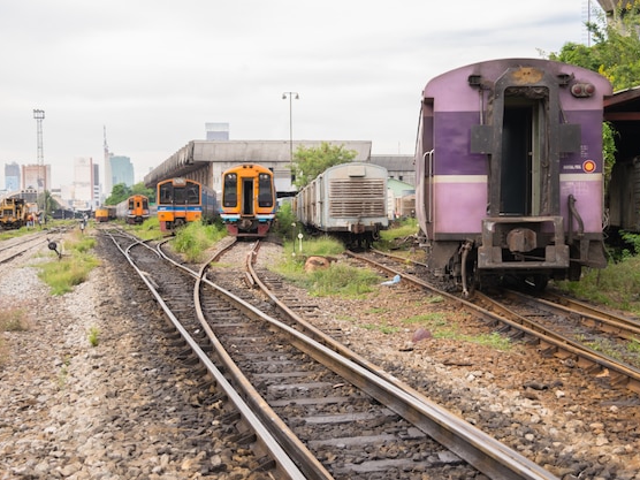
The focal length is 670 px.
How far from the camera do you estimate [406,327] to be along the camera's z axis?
905 cm

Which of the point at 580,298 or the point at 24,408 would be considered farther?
the point at 580,298

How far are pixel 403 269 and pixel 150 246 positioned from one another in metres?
14.3

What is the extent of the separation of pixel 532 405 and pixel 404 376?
126 cm

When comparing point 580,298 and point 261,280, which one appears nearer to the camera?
point 580,298

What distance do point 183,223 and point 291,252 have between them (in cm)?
1585

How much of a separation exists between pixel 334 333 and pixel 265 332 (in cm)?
89

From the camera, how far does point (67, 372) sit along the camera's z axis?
7173mm

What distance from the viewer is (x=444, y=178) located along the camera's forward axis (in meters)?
9.86

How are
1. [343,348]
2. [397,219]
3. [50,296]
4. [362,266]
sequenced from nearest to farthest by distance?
1. [343,348]
2. [50,296]
3. [362,266]
4. [397,219]

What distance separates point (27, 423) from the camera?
5487 millimetres

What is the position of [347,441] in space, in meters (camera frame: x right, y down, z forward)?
(0.19, 1.38, 4.62)

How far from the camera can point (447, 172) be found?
9.85m

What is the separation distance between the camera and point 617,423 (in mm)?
4963

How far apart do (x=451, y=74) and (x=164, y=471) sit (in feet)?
24.0

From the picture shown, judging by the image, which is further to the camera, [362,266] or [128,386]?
[362,266]

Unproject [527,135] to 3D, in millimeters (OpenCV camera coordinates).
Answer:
(3458, -1743, 11158)

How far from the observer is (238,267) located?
17610 millimetres

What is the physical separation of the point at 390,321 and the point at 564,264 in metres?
2.56

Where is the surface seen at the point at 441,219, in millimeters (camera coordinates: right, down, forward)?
(1803, -308, 9981)

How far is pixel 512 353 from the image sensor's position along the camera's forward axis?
715 centimetres

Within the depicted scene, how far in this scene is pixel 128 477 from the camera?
4.22 metres

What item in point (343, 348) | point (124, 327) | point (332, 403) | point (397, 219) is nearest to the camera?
point (332, 403)
